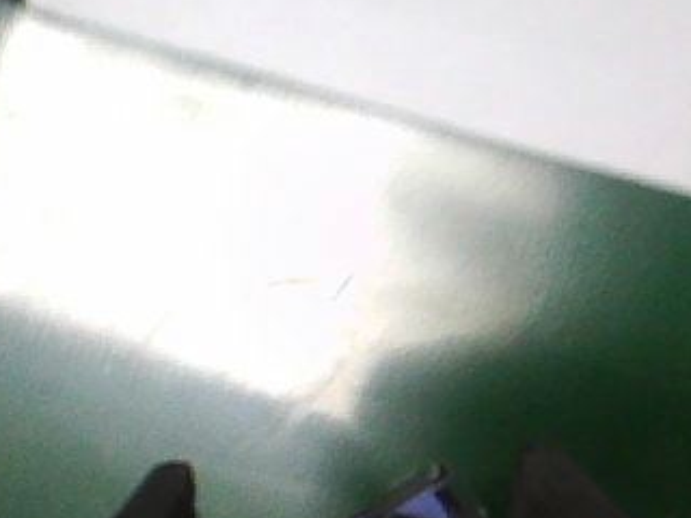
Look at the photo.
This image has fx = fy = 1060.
What's the spatial distance between point (65, 195) and point (251, 409) in centimetres? 5.3
point (264, 91) further than 40 cm from cam
Reply YES or NO. NO
Tell me the distance from the viewpoint to point (322, 404). Use centimetres. 19.0
How far from the camera would you say point (65, 195) is in centimetres? 19.9
What is the distance between the camera and point (633, 279) in centimetres? 18.6
What's the camera's distance to point (251, 409) in centimetres? 19.1
Under 25 cm from the camera, point (303, 462)? Reply YES or NO. YES
Say how far point (322, 404) is from point (661, 212). Use centimetres. 6.9
